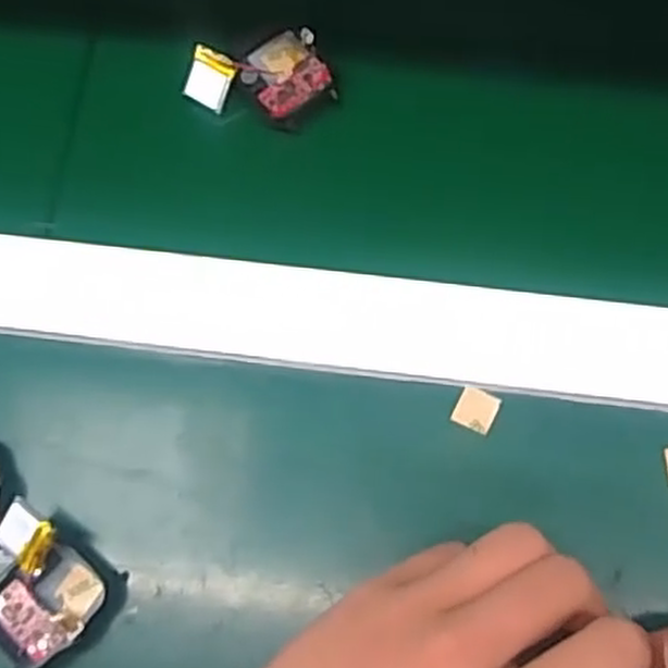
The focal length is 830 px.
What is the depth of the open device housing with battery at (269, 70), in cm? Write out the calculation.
Endpoints: (184, 94), (331, 70)
Actual size ≈ 6.3 cm
Size in the image = √((331 - 184)² + (94 - 70)²) = 149 px
Depth = focal length × actual size / size in the image = 830 × 6.3 / 149 = 35.1 cm
